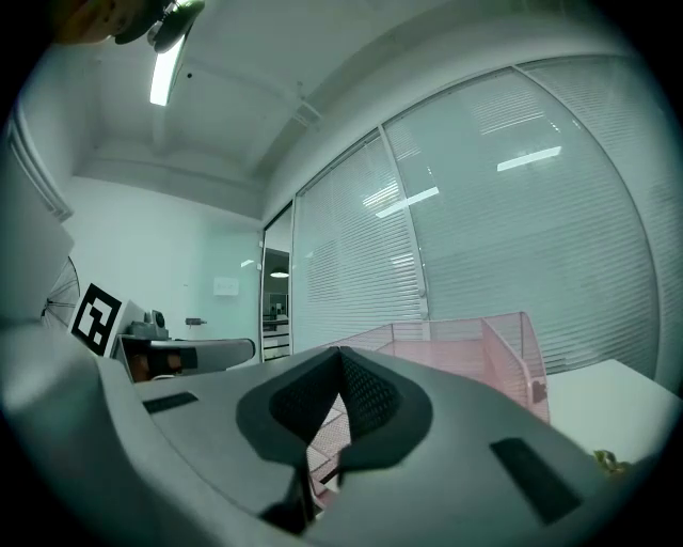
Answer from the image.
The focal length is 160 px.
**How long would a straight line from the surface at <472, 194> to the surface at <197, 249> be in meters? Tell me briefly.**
Approximately 2.38 m.

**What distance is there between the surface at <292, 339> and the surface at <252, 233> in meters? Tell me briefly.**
About 1.57 m apart.

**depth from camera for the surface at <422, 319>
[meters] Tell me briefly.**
Maybe 0.63 m.

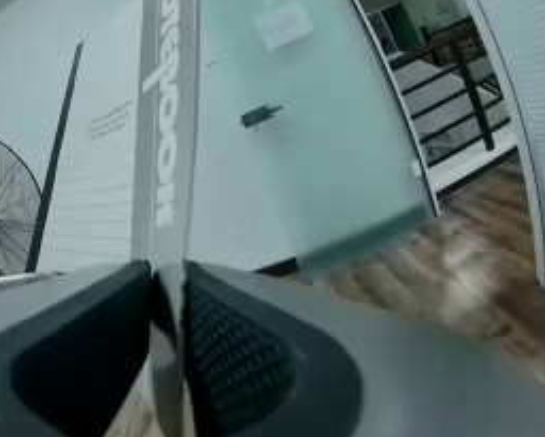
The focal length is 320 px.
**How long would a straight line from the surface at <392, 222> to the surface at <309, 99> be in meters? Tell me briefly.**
Approximately 0.84 m.

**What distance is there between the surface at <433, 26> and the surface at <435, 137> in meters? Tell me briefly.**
About 5.41 m apart.

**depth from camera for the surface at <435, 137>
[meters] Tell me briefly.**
Maybe 2.22 m.

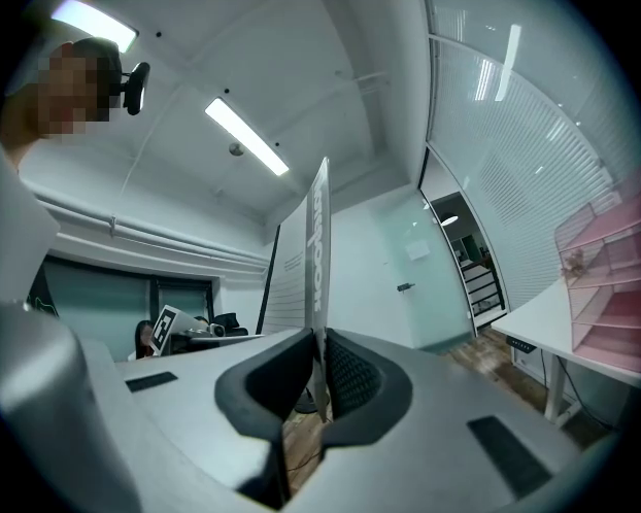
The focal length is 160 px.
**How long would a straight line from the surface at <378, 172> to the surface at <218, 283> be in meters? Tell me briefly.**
Approximately 3.15 m.

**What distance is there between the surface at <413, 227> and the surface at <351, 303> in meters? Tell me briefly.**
About 1.37 m apart.

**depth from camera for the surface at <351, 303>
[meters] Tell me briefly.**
Maybe 2.12 m.

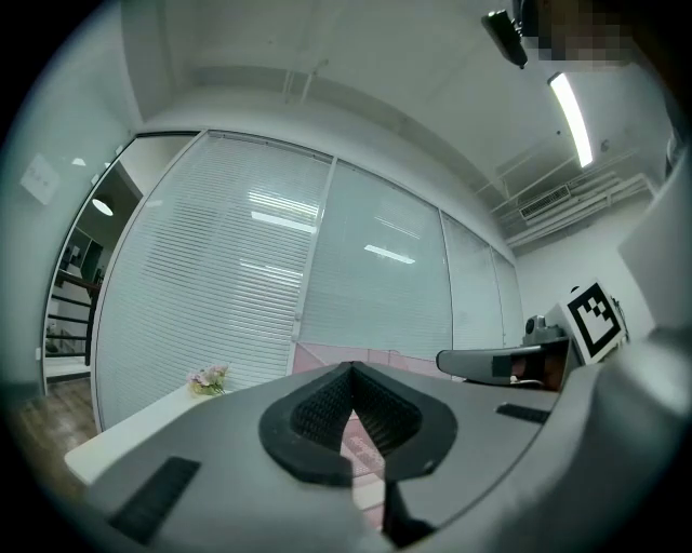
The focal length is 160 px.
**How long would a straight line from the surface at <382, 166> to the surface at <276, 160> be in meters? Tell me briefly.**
Approximately 0.86 m.

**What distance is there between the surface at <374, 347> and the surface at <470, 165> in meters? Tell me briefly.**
About 2.66 m apart.

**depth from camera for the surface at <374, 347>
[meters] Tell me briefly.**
Maybe 0.80 m.

